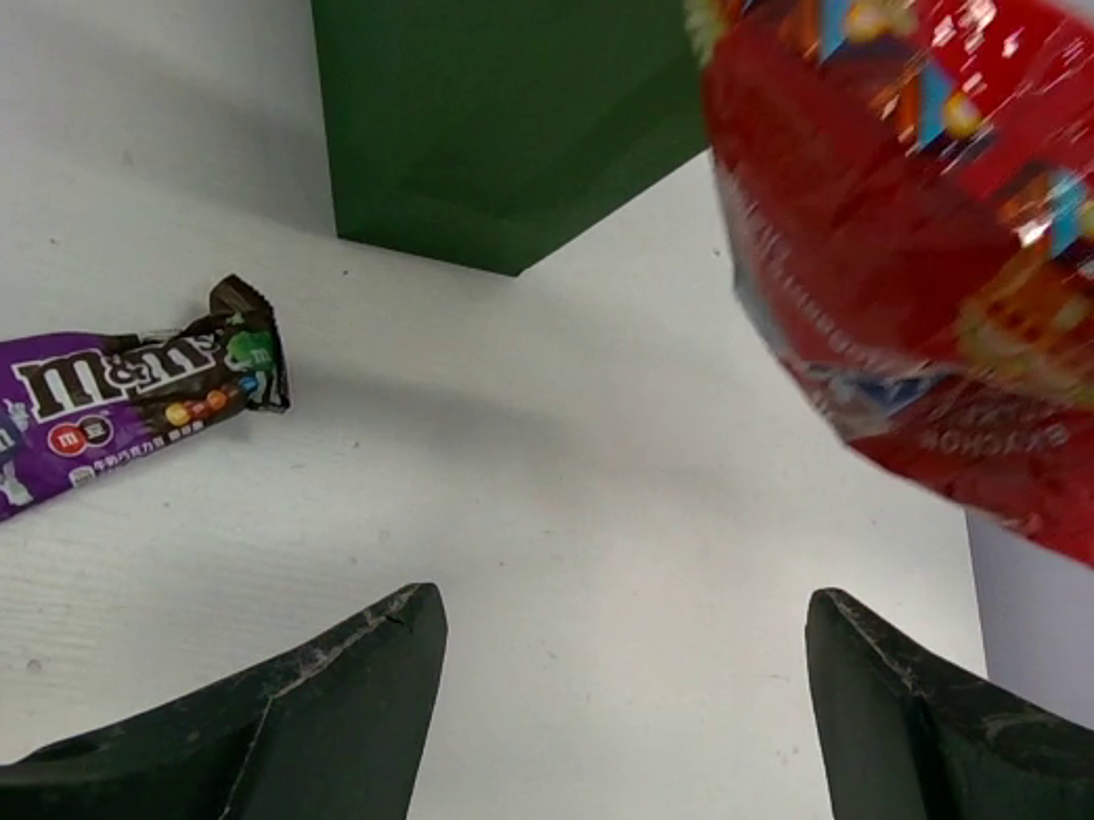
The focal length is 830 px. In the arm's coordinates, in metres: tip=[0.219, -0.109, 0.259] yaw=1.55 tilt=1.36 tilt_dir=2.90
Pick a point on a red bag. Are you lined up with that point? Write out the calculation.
Red bag: at (948, 179)
Where the gripper would land, going straight down: (167, 722)
Error right in the image ≈ 0.035 m
Error up in the image ≈ 0.087 m
Image right, in the arm's axes = (cos(yaw), sin(yaw)) = (cos(1.55), sin(1.55)) = (0.021, 1.000)
Image up, in the arm's axes = (-sin(yaw), cos(yaw)) = (-1.000, 0.021)
Move = error right · image right + error up · image up = 0.035 · (0.021, 1.000) + 0.087 · (-1.000, 0.021) = (-0.086, 0.037) m
New position = tip + move = (0.219, -0.109) + (-0.086, 0.037) = (0.133, -0.072) m
Distance to move = √((-0.086)² + 0.037²) = 0.094 m
Lined up (within 0.02 m)? 0.094 ≥ 0.02, so no
